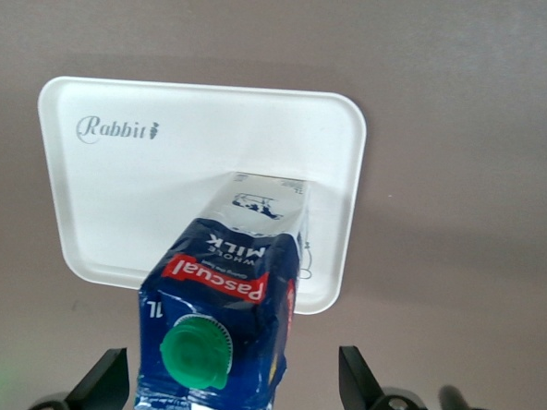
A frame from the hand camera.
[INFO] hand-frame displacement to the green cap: 1.7 cm left; 0.2 cm up; 0.1 cm back
